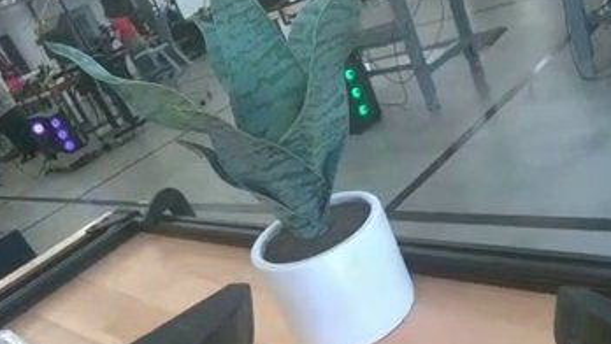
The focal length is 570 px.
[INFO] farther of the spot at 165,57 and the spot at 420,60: the spot at 165,57
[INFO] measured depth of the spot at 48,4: 3.91 meters
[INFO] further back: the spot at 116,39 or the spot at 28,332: the spot at 116,39
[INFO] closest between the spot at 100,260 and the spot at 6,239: the spot at 100,260
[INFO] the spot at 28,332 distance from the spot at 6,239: 1.80 meters
